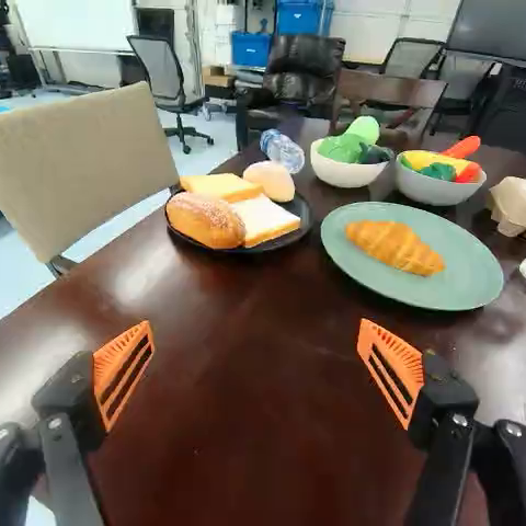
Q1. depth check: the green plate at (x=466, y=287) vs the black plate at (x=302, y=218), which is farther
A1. The black plate

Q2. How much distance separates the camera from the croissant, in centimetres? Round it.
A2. Around 37 centimetres

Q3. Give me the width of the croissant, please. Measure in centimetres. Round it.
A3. Around 6 centimetres

